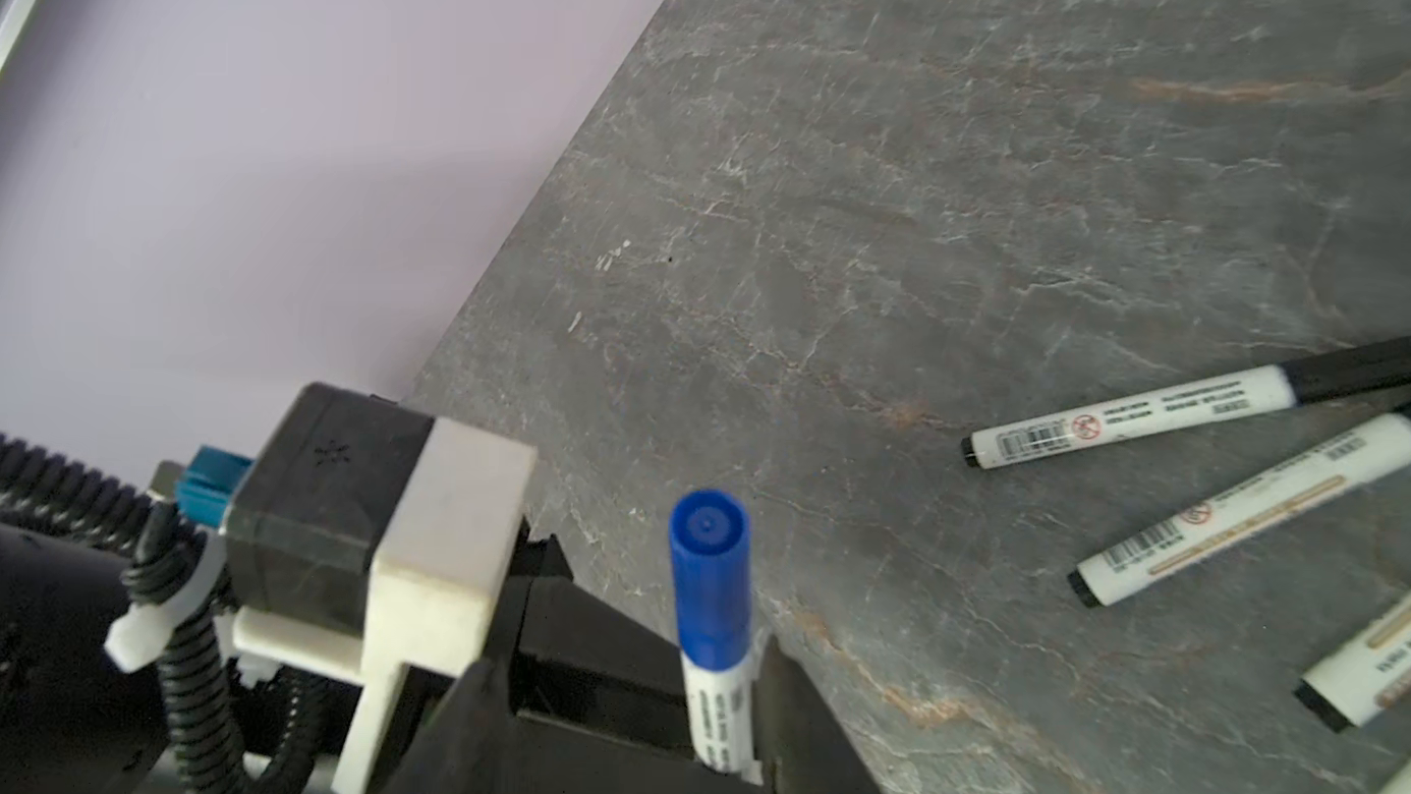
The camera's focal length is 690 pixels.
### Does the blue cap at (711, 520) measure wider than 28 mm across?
Nope.

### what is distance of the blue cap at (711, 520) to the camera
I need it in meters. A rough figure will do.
~0.11 m.

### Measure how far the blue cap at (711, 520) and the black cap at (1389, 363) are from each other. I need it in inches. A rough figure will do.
~9 in.

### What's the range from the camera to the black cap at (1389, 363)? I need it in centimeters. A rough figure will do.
~21 cm.

